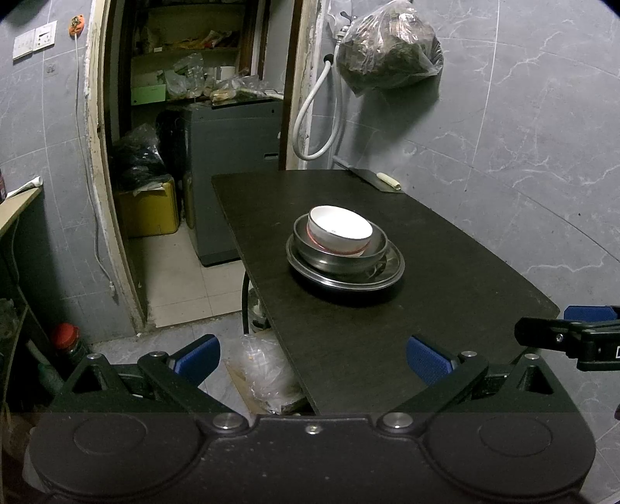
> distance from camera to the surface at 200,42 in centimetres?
approx. 148.3 cm
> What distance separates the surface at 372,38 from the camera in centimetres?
approx. 52.5 cm
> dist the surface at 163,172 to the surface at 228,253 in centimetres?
approx. 71.5 cm
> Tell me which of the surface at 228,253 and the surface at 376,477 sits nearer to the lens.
the surface at 376,477
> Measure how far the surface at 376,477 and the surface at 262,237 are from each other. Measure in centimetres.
approx. 44.6 cm
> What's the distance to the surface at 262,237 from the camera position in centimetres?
approx. 46.9 cm
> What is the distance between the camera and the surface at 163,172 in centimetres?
approx. 160.8 cm
